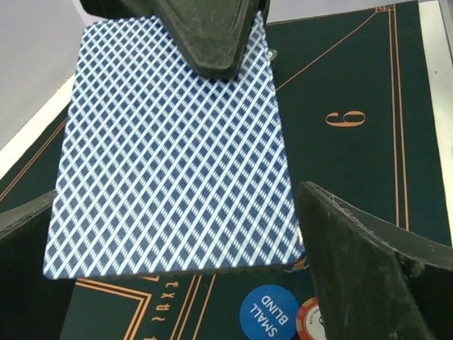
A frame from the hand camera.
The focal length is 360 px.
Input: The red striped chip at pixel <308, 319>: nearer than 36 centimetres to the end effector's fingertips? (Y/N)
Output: Y.
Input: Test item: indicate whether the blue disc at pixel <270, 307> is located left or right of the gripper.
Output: Right.
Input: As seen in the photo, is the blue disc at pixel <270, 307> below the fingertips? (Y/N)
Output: Y.
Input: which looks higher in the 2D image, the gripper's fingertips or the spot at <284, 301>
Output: The gripper's fingertips.
